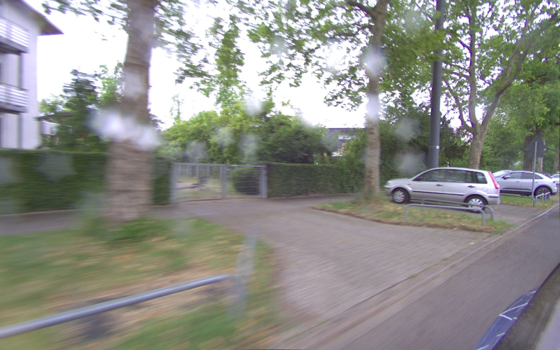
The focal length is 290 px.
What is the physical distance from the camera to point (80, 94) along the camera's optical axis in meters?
8.50

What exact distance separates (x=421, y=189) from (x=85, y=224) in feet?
35.2

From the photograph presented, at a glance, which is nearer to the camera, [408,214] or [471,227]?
[471,227]

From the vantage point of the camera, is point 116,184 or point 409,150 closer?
point 116,184

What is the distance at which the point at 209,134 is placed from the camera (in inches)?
1056

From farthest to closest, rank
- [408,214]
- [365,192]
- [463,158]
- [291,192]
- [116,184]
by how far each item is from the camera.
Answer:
[463,158], [291,192], [365,192], [408,214], [116,184]

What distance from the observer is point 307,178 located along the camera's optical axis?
1281cm

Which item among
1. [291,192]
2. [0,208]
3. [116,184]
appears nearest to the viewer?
[116,184]

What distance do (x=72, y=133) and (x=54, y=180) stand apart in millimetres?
1798

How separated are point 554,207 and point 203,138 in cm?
2247

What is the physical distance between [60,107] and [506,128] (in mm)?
44476

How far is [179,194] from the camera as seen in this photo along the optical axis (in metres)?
11.0

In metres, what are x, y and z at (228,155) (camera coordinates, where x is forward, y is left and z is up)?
(21.37, 3.51, 1.18)

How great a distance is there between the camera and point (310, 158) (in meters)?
16.4

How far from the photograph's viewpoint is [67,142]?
8235 mm

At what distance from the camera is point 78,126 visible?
27.3 feet

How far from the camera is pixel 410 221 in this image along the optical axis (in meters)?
7.56

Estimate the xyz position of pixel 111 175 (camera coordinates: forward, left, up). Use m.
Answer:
(4.73, 2.68, -0.06)

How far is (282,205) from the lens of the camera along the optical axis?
31.0 feet

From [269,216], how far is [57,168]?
5365mm

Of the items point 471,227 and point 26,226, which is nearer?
point 26,226

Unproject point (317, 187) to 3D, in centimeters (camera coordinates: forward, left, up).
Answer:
(1324, -188, -68)

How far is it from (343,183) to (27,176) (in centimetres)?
1200
